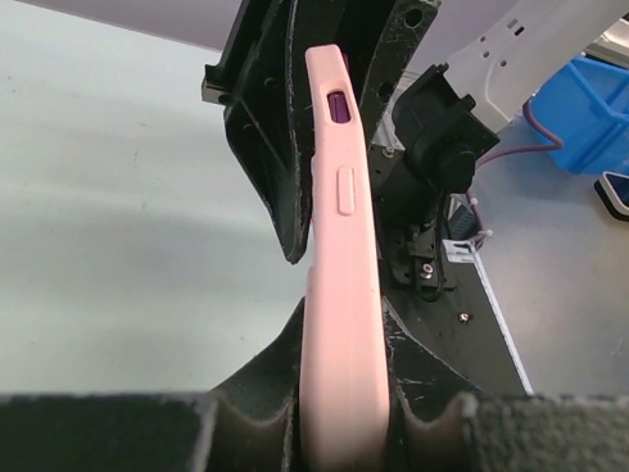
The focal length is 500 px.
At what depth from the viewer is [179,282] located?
392 mm

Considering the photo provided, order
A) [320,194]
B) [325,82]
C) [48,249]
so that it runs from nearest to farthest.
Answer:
[320,194] < [325,82] < [48,249]

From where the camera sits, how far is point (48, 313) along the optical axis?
344 mm

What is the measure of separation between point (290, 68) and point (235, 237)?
252 mm

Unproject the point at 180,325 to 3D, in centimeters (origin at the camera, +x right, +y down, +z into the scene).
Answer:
(-9.6, 6.4, 36.8)

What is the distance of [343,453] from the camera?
0.242ft

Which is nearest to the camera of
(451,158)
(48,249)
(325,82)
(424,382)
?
(424,382)

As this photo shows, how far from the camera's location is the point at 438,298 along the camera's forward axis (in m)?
0.455

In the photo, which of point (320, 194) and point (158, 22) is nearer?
point (320, 194)

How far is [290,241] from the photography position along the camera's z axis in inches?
9.08

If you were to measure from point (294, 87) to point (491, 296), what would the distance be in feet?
1.175

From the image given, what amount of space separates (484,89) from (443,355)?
22.4 centimetres

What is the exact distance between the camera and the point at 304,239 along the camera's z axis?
0.747 feet

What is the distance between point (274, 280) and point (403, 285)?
0.393ft

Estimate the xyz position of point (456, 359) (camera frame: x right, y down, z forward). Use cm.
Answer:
(12.2, 10.6, 42.1)

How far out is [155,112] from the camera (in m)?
0.515

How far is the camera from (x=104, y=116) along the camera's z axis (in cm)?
48.8

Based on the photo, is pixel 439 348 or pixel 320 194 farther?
pixel 439 348

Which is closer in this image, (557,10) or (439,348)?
(557,10)

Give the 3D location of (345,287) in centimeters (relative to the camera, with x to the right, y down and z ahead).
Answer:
(0.6, 0.9, 8.7)

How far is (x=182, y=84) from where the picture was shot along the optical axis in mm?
562

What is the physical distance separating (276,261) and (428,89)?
0.653 feet

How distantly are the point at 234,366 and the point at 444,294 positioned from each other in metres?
0.214
